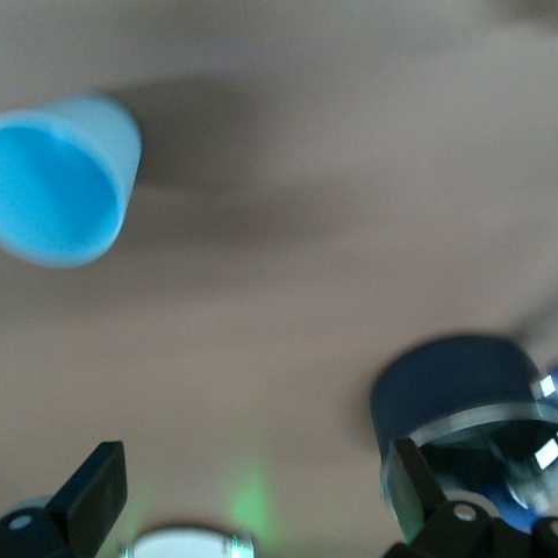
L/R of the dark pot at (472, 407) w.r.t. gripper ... right
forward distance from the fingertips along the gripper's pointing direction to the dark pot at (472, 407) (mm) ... 162
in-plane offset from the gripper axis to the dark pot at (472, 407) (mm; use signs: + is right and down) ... (149, 54)
